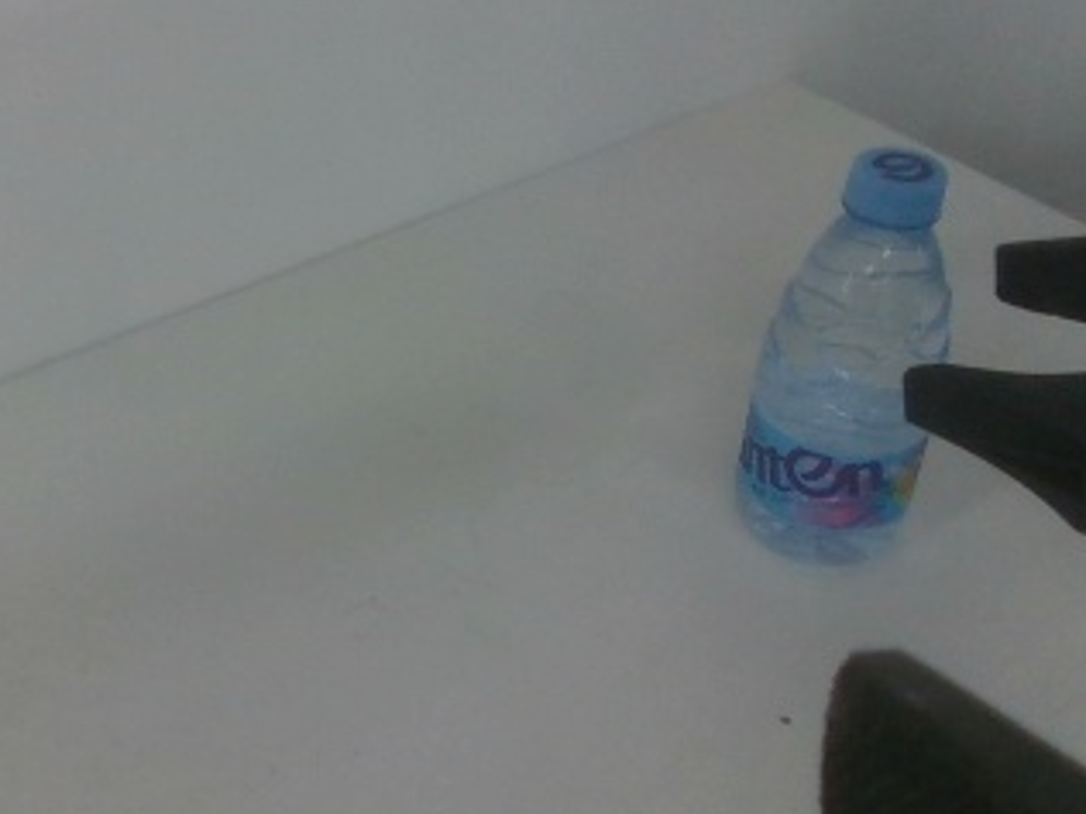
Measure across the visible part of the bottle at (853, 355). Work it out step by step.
Real size ≈ 16.1 cm
Edges: (804, 559), (903, 148)
Size in the image = √((903 - 804)² + (559 - 148)²) = 423 px
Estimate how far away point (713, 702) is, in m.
0.550
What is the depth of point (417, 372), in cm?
70.6
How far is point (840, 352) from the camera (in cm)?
54.0
